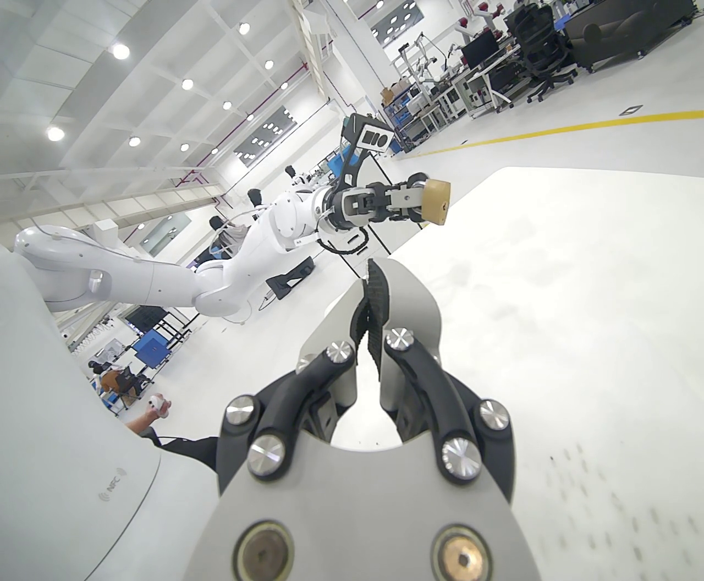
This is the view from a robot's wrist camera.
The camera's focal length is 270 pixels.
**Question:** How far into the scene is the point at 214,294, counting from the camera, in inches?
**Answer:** 20.5 in

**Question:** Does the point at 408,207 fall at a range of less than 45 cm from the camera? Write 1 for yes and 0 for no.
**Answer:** 1

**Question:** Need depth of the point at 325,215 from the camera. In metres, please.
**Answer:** 0.390 m

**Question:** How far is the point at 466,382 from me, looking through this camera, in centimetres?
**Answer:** 28.3 cm

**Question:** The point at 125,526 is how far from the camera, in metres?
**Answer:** 0.246 m

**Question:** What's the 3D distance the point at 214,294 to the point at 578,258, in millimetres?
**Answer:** 593 mm

